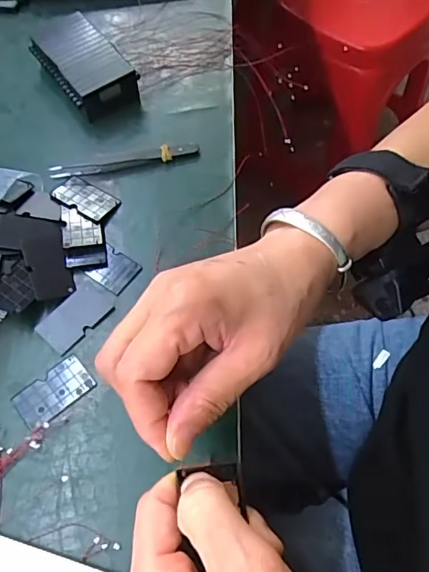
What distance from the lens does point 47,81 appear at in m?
0.448

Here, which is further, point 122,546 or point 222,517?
point 122,546

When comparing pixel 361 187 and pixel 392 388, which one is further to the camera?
pixel 392 388

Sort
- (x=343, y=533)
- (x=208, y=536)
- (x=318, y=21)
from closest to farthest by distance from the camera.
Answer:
(x=208, y=536) → (x=343, y=533) → (x=318, y=21)

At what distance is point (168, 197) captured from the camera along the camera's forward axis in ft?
1.246

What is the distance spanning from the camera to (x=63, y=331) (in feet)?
1.104

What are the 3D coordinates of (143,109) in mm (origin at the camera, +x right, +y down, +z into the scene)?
(-62, -152, 432)

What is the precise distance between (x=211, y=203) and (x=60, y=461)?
0.683ft

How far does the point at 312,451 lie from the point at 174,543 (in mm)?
271

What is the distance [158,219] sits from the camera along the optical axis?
374 millimetres

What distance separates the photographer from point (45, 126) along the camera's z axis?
0.435 m

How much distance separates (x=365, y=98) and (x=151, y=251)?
819 millimetres

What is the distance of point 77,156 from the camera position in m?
0.410

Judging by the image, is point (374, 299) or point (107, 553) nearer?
point (107, 553)

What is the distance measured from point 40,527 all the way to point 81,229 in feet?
0.656

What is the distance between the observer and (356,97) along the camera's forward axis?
1016 mm

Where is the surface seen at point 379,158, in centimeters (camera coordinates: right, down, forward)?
(9.8, -7.6, 30.4)

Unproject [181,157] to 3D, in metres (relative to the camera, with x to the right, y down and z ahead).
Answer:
(-0.026, -0.102, 0.400)

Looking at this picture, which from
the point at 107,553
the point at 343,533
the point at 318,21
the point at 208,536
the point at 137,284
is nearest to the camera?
the point at 208,536

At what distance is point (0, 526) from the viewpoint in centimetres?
28.3

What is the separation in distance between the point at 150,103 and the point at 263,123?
0.106 metres

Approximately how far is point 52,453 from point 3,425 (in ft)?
0.123

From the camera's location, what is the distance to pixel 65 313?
13.48 inches
